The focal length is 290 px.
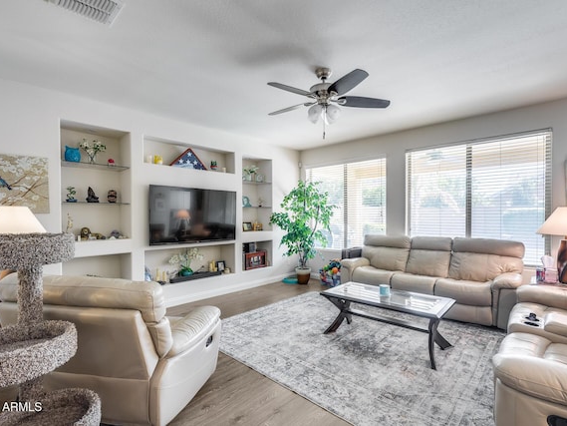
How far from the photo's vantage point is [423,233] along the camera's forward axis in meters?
4.67

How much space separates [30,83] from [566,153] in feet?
20.2

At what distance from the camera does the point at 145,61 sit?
8.63ft

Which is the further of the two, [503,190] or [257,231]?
[257,231]

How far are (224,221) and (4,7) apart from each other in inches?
136

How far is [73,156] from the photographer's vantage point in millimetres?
3587

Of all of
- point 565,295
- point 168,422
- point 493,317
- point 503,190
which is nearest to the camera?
point 168,422

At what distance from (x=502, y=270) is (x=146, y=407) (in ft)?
13.3

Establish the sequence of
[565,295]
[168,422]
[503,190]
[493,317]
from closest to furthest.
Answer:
[168,422] → [565,295] → [493,317] → [503,190]

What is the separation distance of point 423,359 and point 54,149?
14.6 feet

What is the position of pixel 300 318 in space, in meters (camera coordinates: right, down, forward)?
(0.22, 1.34, 3.65)

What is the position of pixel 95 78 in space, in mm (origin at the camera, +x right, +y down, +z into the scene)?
(-1912, -1368, 2979)

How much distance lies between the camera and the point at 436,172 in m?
4.51

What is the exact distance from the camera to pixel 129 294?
161cm

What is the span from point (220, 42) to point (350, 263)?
334cm

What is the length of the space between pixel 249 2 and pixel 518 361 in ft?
8.44

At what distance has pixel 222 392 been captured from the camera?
7.30 ft

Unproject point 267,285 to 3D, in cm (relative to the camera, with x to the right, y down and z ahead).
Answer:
(-29, 137, 543)

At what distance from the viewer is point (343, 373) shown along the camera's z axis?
2.41 m

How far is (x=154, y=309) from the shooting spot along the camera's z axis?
1.63m

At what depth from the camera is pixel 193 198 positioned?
178 inches

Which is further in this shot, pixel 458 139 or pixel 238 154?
pixel 238 154

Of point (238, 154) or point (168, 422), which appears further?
point (238, 154)
